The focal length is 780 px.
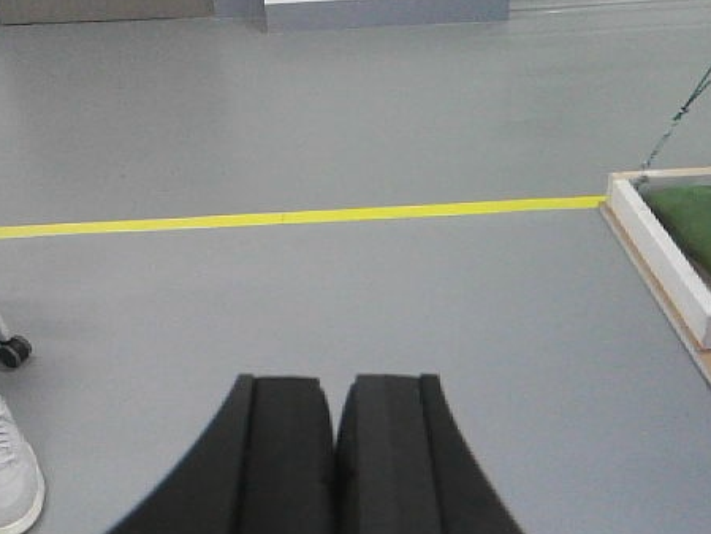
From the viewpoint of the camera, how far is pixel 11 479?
1.18 meters

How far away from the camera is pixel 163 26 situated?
3154mm

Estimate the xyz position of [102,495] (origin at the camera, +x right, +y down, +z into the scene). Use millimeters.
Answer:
(-391, 351, 1222)

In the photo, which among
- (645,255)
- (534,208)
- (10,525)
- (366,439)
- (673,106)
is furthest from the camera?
(673,106)

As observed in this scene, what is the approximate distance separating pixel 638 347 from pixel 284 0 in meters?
2.07

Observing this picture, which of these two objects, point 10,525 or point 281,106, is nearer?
point 10,525

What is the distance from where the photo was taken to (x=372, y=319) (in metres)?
1.55

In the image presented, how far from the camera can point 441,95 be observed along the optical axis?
245.9 centimetres

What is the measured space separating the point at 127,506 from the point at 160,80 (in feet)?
5.93

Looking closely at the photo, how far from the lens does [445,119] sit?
7.581 feet

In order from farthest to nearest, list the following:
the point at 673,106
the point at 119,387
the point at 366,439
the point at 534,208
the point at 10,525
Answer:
1. the point at 673,106
2. the point at 534,208
3. the point at 119,387
4. the point at 10,525
5. the point at 366,439

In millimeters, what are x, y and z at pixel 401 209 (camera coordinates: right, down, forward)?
(111, -138, 1889)

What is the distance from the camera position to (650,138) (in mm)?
2151

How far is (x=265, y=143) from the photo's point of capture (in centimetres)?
222.6

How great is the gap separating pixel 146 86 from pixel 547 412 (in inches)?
73.64

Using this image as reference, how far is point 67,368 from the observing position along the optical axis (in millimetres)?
1466

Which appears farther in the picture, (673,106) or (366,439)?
(673,106)

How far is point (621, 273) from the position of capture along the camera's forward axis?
5.391ft

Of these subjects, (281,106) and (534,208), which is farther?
(281,106)

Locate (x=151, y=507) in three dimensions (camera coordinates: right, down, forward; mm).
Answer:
(-25, 29, 97)

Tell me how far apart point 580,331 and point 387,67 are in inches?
57.63

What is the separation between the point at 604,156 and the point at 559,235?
0.43 m

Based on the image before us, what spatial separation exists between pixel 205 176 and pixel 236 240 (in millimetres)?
345
